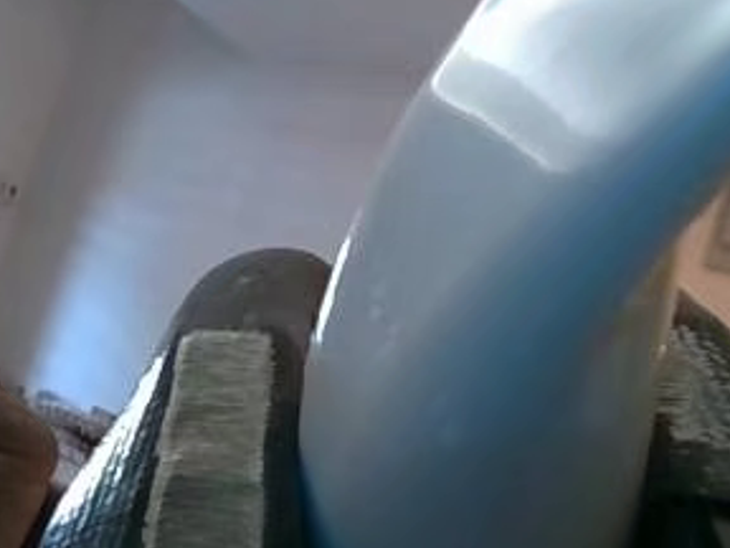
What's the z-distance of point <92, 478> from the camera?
roughly 6.0 cm
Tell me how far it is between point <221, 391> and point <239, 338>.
roughly 0.5 cm
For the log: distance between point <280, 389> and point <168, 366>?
roughly 0.8 cm
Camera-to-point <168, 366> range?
roughly 6.6 cm
